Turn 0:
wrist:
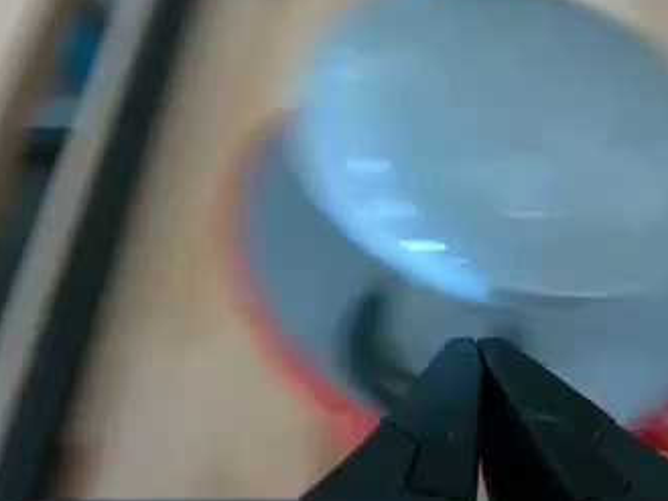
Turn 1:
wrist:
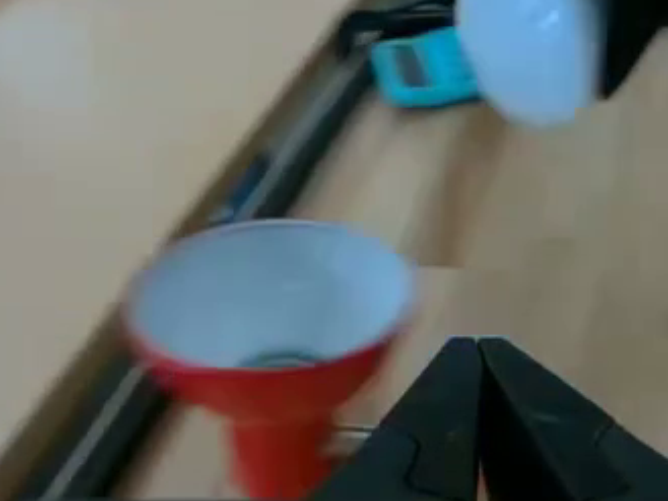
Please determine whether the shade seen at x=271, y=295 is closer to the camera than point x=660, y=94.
Yes.
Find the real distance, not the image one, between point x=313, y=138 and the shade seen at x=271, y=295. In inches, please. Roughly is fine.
11in.
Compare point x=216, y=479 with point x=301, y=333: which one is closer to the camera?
Point x=301, y=333.
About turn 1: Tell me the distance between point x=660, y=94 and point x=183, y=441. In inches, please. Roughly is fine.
18in.
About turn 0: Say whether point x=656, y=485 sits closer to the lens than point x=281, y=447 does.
Yes.
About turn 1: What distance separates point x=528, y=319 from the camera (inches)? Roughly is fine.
15in.
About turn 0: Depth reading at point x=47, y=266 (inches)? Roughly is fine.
12in.
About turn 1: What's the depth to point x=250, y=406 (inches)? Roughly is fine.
10in.
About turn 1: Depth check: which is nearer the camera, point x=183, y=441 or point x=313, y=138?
Point x=183, y=441.
